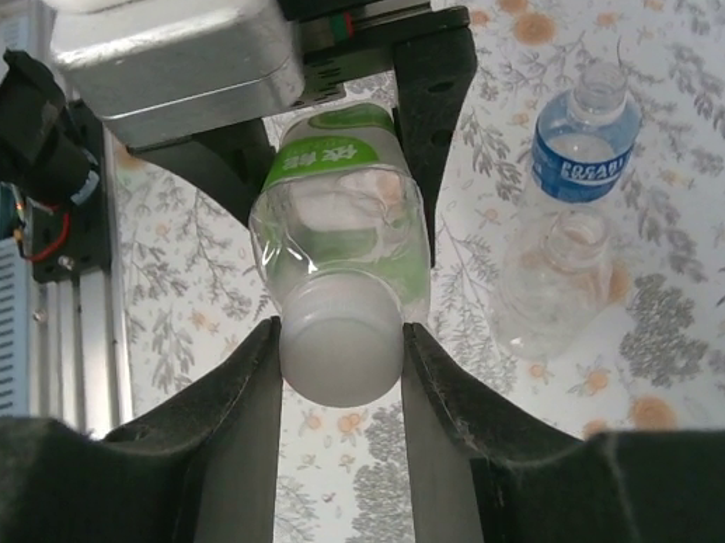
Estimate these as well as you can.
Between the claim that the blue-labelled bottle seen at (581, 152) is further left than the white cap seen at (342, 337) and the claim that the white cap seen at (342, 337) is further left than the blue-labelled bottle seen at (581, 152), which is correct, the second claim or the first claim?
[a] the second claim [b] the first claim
a
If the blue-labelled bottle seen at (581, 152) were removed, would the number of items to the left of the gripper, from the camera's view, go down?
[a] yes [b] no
b
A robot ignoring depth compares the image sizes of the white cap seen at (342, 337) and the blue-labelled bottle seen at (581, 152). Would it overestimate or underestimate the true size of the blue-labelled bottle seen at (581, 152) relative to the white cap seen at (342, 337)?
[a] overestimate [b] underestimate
b
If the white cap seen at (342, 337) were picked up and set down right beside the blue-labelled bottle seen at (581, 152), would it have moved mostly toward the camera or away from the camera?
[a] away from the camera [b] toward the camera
a
